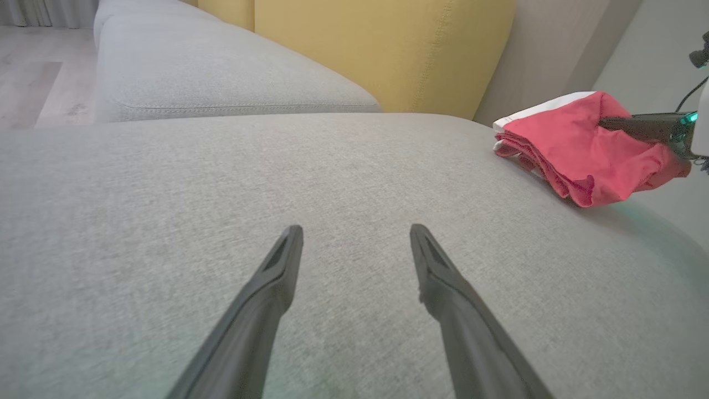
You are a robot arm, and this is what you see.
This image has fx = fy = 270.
- yellow back cushion position in the image: (383, 44)
- depth to the garment: 29.6 centimeters
